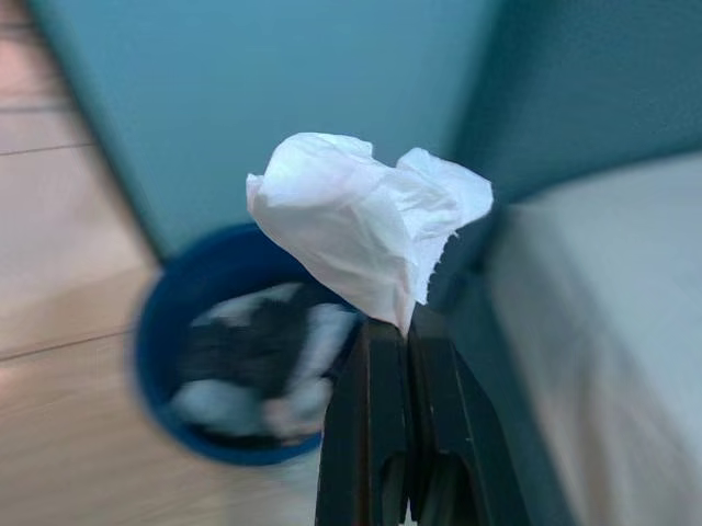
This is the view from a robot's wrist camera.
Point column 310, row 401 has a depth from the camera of 54.7cm.
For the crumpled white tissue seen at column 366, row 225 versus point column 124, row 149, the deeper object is point column 124, row 149.
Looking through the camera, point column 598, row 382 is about 42.9cm away.
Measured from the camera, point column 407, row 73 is 46.8cm away.
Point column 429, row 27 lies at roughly 42.8cm from the camera.
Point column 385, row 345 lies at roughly 8.2cm from the camera.
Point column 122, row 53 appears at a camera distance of 38.3cm.
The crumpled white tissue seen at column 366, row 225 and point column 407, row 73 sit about 42.3cm from each other.
